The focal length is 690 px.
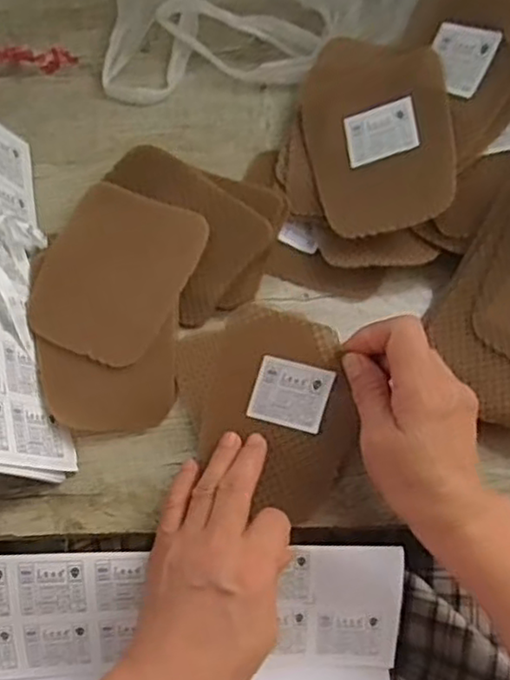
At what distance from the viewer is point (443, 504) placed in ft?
1.240

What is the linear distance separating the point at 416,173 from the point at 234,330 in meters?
0.176

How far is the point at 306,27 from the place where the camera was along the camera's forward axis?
0.576 metres

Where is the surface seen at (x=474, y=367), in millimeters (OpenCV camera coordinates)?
(142, 22, 469)

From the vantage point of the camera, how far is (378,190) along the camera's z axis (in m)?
0.505

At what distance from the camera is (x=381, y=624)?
0.407 m

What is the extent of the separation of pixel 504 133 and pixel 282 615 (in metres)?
0.343

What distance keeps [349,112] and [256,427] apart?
0.246 meters

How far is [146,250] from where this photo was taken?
477 mm

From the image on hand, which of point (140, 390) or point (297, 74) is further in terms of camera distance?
point (297, 74)

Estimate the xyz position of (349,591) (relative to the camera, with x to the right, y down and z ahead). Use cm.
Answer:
(5.8, 15.4, 40.4)

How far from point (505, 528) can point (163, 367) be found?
230 millimetres

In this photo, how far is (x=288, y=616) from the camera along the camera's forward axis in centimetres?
40.8

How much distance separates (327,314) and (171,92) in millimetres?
215

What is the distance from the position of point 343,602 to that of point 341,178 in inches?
11.46

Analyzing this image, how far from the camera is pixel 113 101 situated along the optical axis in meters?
0.556

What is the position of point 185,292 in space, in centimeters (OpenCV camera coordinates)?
(-4.9, -2.9, 48.0)

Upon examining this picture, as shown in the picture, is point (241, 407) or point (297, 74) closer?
point (241, 407)

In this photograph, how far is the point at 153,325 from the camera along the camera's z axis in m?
0.461

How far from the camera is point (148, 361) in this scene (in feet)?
1.492
